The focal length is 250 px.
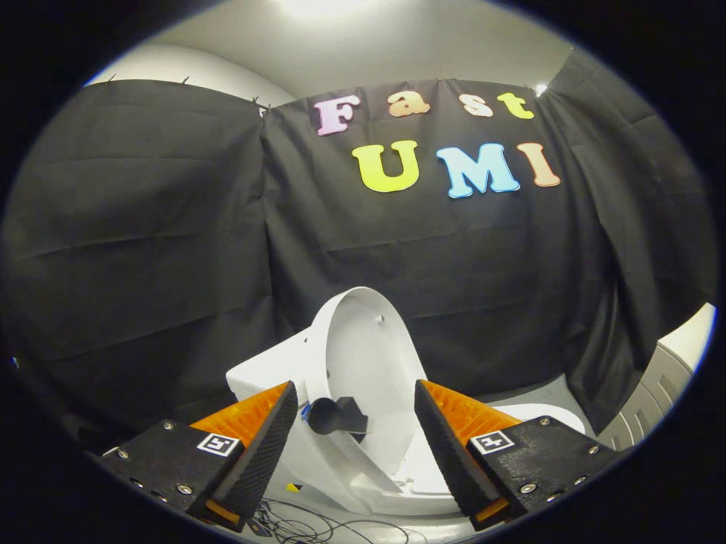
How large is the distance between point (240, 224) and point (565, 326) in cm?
165.2

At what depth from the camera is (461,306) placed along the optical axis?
1010 mm

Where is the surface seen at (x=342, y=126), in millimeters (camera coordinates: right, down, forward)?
(-112, -954, 1180)

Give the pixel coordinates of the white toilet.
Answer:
(263, 378)

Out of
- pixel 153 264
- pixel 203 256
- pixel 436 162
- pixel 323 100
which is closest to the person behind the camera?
pixel 153 264

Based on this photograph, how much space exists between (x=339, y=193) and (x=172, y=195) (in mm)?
771

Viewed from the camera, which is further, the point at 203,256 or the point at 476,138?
the point at 476,138

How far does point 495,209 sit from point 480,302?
1.636 ft

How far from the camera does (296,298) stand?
1.09 m

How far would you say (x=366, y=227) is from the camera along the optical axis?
3.661 ft

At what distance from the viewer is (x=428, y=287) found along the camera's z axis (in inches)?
41.16

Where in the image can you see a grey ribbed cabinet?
(649, 393)

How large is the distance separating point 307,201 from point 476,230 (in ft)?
2.63

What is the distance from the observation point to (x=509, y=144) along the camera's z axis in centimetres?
99.3

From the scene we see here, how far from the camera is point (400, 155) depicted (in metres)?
1.12

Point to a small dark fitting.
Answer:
(335,416)

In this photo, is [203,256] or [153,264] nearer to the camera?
[153,264]

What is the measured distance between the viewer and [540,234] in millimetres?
946

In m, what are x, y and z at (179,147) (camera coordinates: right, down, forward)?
(-0.803, -0.644, 0.726)

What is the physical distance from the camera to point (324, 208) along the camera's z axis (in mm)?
1148
